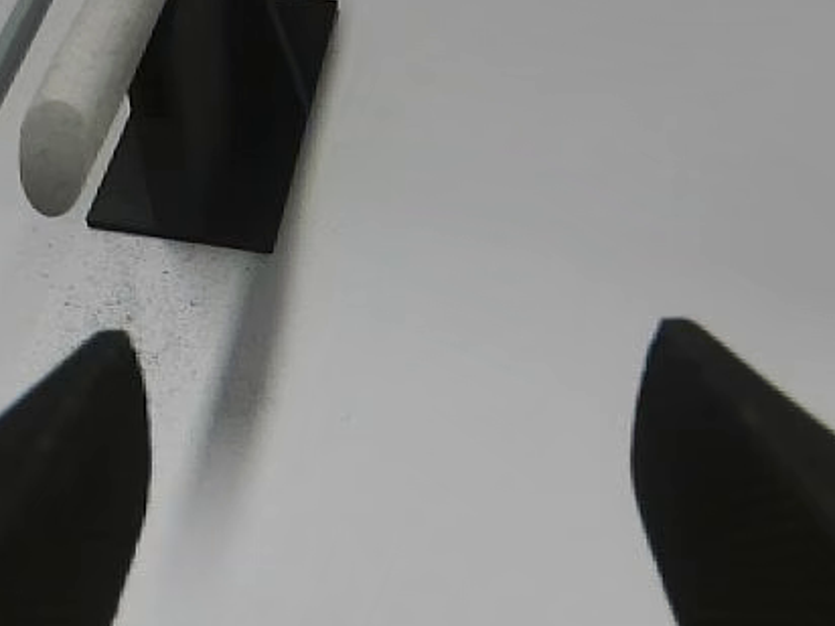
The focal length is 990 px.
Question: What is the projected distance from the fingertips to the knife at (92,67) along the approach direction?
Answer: ~6.2 in

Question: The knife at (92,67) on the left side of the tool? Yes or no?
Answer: yes

